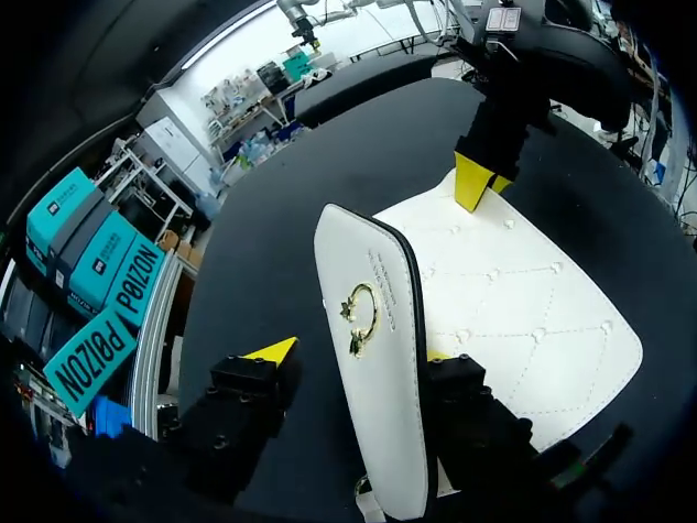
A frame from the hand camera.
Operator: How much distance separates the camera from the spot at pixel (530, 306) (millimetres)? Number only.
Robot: 107
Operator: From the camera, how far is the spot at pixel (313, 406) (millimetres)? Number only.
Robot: 163
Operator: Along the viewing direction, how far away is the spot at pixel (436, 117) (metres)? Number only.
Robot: 0.328
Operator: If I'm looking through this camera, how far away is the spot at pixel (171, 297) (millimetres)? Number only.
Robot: 640
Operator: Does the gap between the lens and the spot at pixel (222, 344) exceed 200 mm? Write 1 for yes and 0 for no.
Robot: 1
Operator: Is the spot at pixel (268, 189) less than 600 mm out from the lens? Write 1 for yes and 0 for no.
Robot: 1
